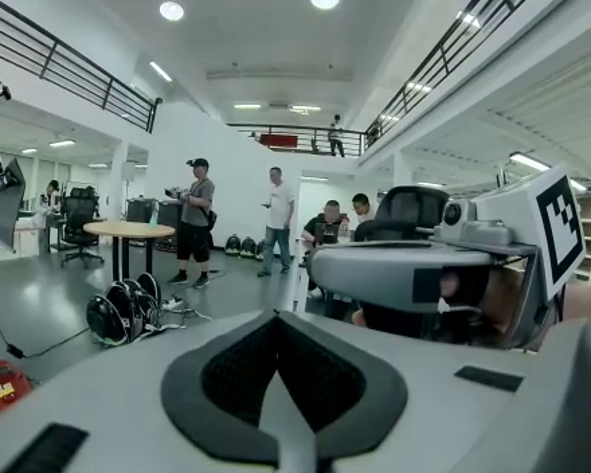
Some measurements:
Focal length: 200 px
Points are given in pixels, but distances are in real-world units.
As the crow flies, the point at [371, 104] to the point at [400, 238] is 6.14 metres.
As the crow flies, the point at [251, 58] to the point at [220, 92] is 2.10 metres.
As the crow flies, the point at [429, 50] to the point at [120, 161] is 6.77 metres.
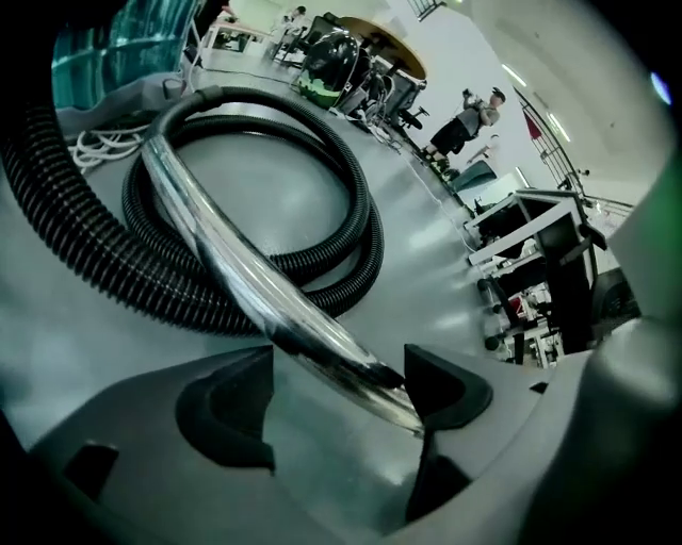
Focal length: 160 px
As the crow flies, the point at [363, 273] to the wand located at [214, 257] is 0.18 metres.
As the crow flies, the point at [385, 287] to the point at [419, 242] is 0.28 metres.
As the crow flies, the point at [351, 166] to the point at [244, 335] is 0.35 metres.
